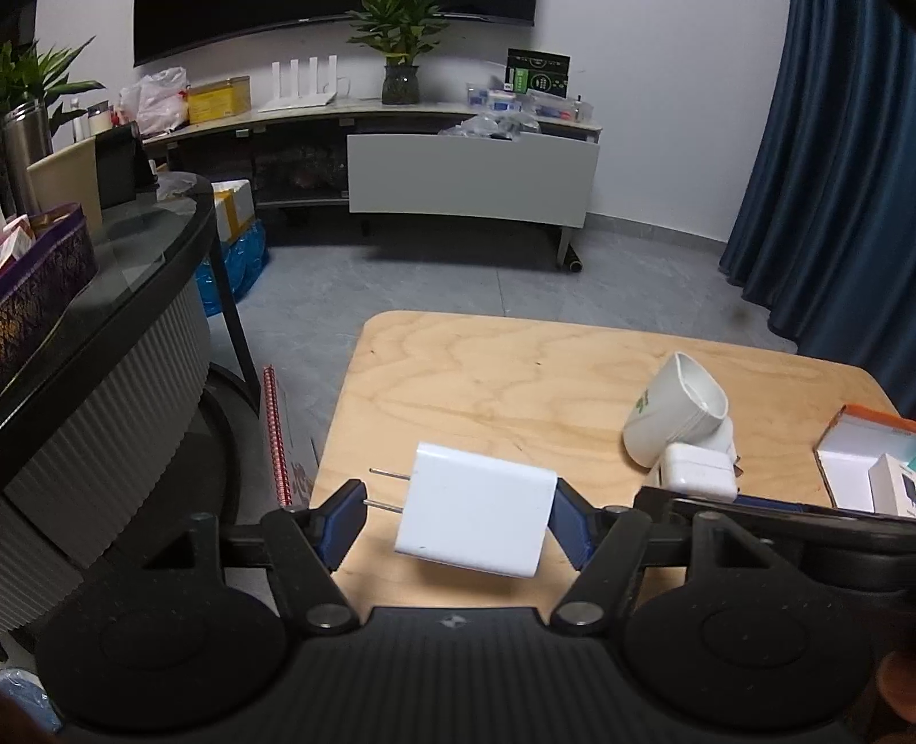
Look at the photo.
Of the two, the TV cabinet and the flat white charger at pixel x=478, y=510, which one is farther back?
The TV cabinet is deeper.
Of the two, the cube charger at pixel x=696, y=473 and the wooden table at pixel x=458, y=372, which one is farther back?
The wooden table is deeper.
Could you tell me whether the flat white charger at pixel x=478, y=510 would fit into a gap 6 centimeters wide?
yes
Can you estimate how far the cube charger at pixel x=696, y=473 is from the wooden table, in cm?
About 15.8 centimeters, straight-line.
